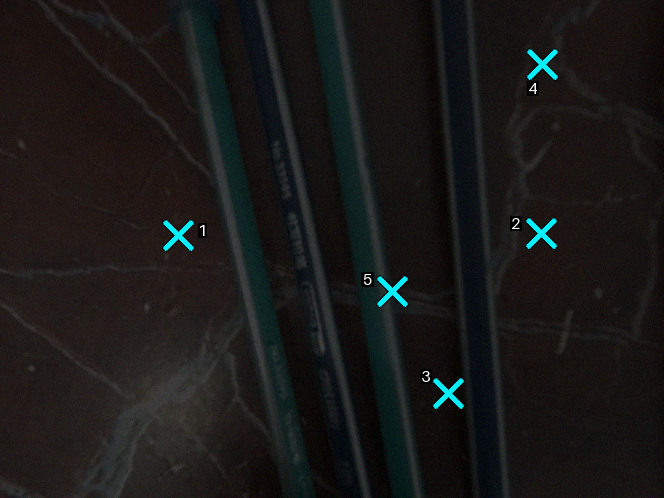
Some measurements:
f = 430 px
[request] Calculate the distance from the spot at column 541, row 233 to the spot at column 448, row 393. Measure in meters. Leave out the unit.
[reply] 0.038
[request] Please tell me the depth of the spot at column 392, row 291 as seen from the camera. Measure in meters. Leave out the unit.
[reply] 0.097
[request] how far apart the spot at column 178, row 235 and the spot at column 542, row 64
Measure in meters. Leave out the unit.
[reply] 0.084
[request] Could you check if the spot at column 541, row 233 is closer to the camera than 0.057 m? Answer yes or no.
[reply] no
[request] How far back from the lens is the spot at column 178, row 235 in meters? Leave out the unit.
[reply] 0.095
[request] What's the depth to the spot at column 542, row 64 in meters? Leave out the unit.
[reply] 0.097
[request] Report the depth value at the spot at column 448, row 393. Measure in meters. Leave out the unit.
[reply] 0.098
